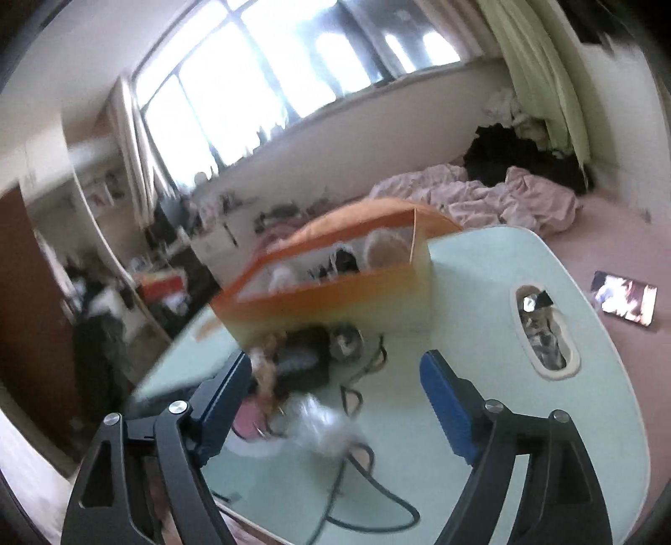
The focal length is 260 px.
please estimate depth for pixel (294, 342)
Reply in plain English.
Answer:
Depth: 24 cm.
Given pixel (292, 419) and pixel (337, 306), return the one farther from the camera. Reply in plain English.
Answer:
Pixel (337, 306) is farther.
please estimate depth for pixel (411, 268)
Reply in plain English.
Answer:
Depth: 19 cm.
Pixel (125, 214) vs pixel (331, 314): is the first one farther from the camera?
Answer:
Yes
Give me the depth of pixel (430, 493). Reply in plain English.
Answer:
Approximately 10 cm.
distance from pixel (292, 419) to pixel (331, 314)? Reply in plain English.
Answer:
Just about 10 cm.
